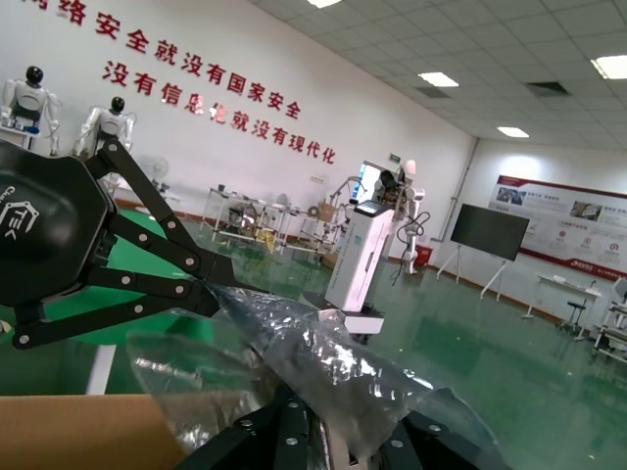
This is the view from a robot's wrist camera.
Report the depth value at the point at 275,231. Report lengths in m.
5.76 m.
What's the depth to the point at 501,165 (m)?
7.09 m.
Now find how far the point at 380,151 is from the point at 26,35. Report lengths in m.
5.03 m.
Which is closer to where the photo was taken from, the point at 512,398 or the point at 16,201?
The point at 16,201.
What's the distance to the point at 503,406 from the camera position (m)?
2.82 m.
